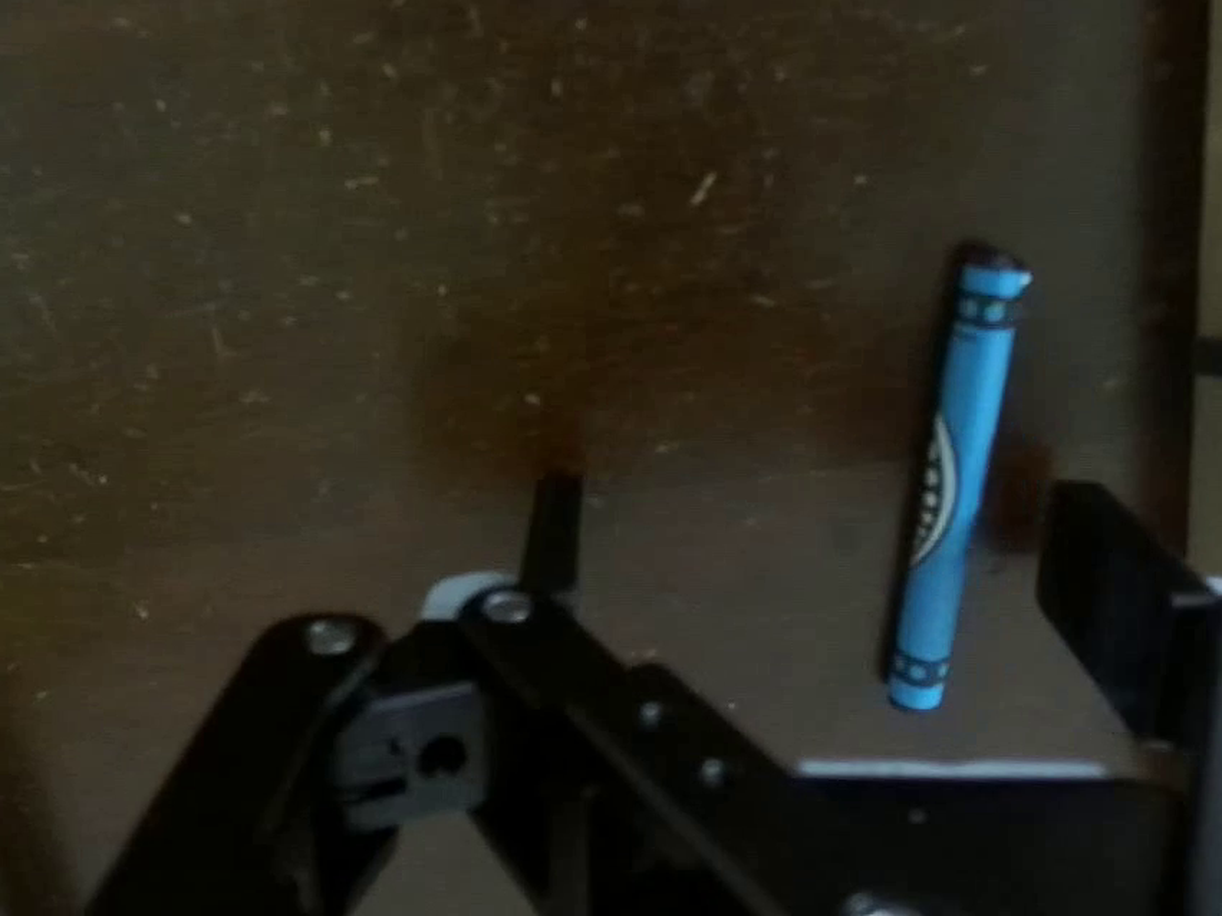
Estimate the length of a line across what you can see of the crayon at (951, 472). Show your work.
Actual size ~ 7.7 cm
Opposite edges: (902, 709), (997, 252)
Apparent size = sqrt((997 - 902)**2 + (709 - 252)**2) = 467 px
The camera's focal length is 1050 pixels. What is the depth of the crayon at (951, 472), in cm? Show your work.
Depth = focal length * actual size / apparent size = 1050 * 7.7 / 467 = 17.3 cm
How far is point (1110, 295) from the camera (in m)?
0.157
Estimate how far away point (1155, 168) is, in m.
0.151
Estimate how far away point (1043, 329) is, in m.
0.158
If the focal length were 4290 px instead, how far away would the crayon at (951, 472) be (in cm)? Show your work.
Depth = focal length * actual size / apparent size = 4290 * 7.7 / 467 = 70.7 cm
